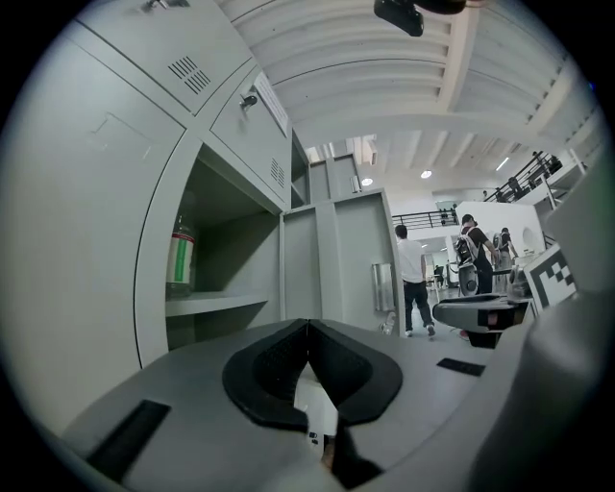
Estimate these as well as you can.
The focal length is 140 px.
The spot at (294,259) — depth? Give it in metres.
Approximately 0.342 m.
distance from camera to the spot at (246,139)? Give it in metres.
Approximately 0.240 m.
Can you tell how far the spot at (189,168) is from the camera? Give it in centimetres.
Approximately 13.5 cm.
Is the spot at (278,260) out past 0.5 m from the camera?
No.
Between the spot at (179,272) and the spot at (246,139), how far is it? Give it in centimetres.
Approximately 27.7 cm.
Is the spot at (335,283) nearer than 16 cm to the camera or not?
No.
